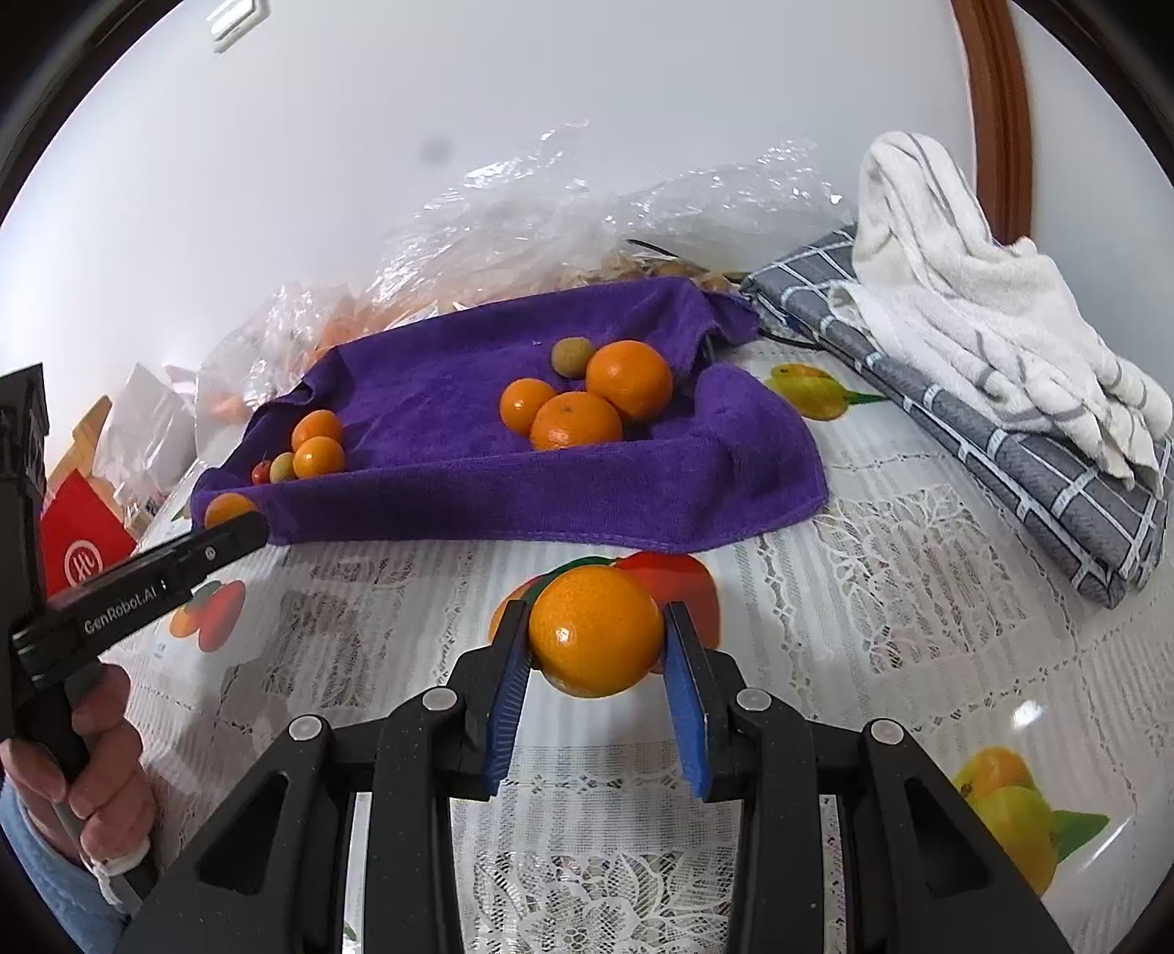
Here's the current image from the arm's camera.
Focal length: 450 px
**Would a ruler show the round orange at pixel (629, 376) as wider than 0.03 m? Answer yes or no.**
yes

